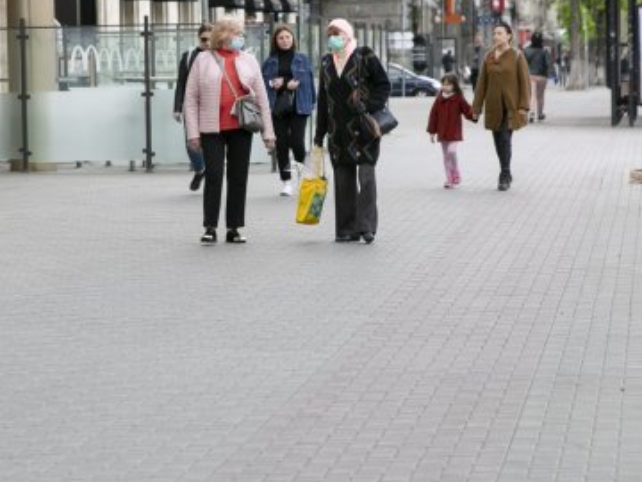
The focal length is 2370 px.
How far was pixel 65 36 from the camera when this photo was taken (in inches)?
1159

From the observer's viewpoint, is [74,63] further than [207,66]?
Yes

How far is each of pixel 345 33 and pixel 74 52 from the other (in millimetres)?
11581

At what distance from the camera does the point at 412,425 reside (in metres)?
9.14

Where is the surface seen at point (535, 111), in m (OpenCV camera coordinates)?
(4.34, -2.61, 48.17)

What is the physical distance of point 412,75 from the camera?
76.2m

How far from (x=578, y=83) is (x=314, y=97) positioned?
53456 mm

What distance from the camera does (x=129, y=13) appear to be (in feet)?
158

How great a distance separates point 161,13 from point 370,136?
34.6 metres

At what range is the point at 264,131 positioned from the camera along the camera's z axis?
1801 centimetres

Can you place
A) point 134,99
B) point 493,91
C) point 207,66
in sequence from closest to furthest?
point 207,66, point 493,91, point 134,99

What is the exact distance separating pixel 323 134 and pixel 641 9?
22.2m

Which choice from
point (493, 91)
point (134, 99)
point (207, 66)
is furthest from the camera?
point (134, 99)

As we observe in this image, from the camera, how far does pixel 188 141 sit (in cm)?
1833

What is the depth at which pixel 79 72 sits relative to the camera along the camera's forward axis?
2966 cm

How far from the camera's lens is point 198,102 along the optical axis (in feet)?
59.7

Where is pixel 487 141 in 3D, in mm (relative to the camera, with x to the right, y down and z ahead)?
(2556, -1519, 36560)

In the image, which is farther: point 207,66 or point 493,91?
point 493,91

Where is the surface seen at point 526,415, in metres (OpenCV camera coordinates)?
(0.81, 0.69, 9.41)

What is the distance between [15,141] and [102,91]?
128 centimetres

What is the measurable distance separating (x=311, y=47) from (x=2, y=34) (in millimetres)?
6284

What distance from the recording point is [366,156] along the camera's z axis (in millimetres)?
17950
